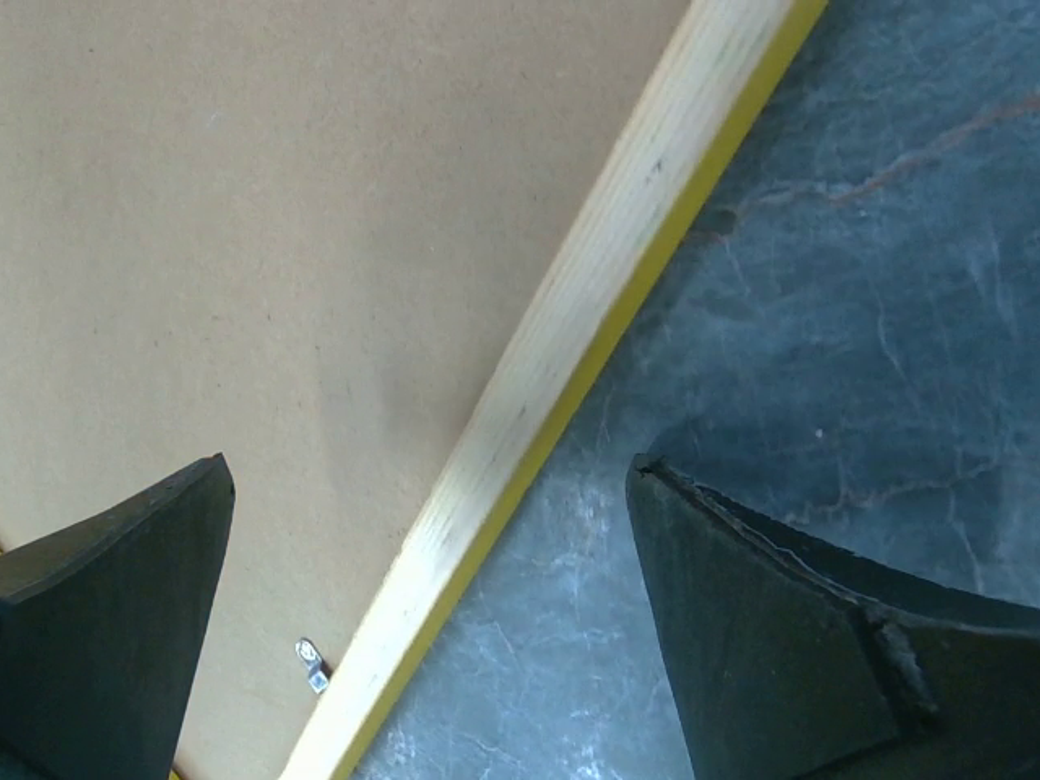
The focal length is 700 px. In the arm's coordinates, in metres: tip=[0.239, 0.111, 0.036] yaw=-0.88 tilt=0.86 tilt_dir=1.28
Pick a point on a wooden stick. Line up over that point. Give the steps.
Wooden stick: pixel (738, 39)
Going straight down, the gripper lands at: (490, 441)
Error right in the image ≈ 0.053 m
Error up in the image ≈ 0.082 m
Image right, in the arm's axes = (cos(yaw), sin(yaw)) = (cos(-0.88), sin(-0.88)) = (0.637, -0.771)
Image up, in the arm's axes = (-sin(yaw), cos(yaw)) = (0.771, 0.637)
Move = error right × image right + error up × image up = 0.053 × (0.637, -0.771) + 0.082 × (0.771, 0.637) = (0.097, 0.011) m
New position = tip + move = (0.239, 0.111) + (0.097, 0.011) = (0.336, 0.122) m
Distance to move = √(0.097² + 0.011²) = 0.098 m
Lined up to begin with (within 0.02 m)? 0.098 ≥ 0.02, so no
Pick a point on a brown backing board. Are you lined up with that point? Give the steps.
Brown backing board: pixel (177, 220)
Going straight down, the gripper lands at: (490, 441)
Error right in the image ≈ -0.110 m
Error up in the image ≈ 0.055 m
Image right, in the arm's axes = (cos(yaw), sin(yaw)) = (cos(-0.88), sin(-0.88)) = (0.637, -0.771)
Image up, in the arm's axes = (-sin(yaw), cos(yaw)) = (0.771, 0.637)
Move = error right × image right + error up × image up = -0.110 × (0.637, -0.771) + 0.055 × (0.771, 0.637) = (-0.028, 0.120) m
New position = tip + move = (0.239, 0.111) + (-0.028, 0.120) = (0.211, 0.231) m
Distance to move = √((-0.028)² + 0.120²) = 0.123 m
Lined up (within 0.02 m)? 0.123 ≥ 0.02, so no
